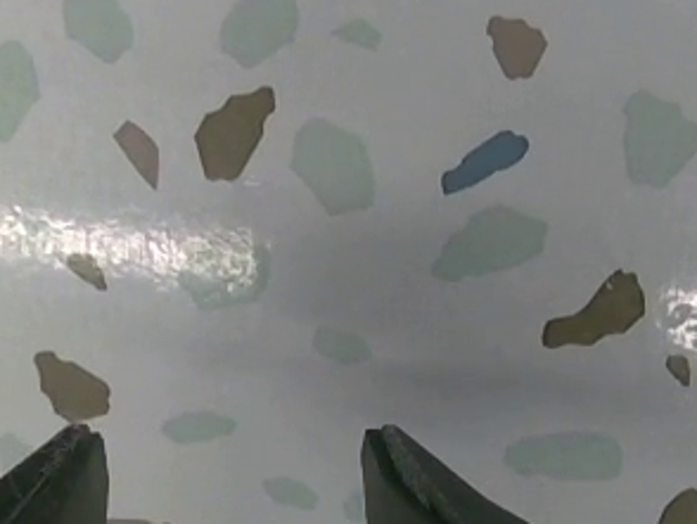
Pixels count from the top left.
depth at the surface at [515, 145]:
17 centimetres.
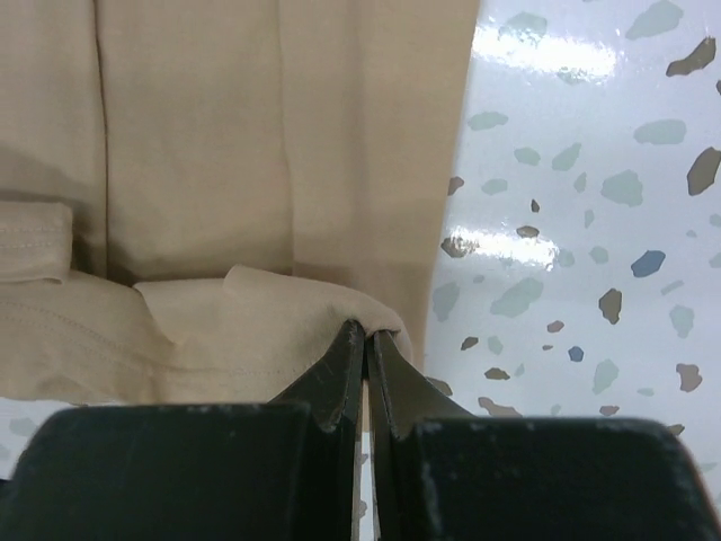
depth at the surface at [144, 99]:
19 centimetres.
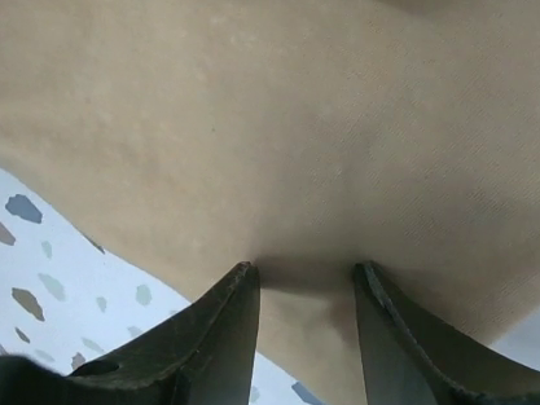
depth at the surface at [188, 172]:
15 centimetres.
